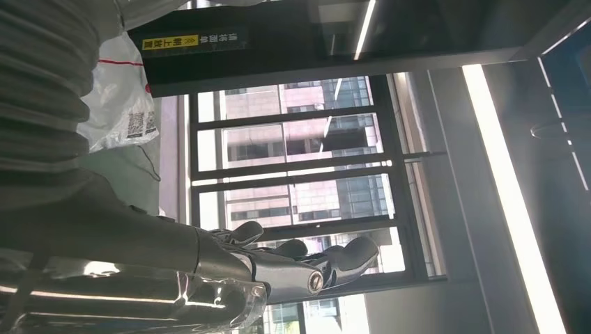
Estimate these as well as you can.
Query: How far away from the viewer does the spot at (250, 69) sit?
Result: Approximately 478 mm.
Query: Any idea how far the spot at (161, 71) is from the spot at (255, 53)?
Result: Approximately 152 mm.
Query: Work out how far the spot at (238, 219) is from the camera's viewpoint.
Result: Approximately 2717 mm.
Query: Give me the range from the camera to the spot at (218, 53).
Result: Approximately 482 mm.
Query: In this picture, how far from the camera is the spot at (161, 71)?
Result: Approximately 474 mm.
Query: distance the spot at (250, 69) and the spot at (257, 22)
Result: Approximately 85 mm.
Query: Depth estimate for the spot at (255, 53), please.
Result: Approximately 482 mm.
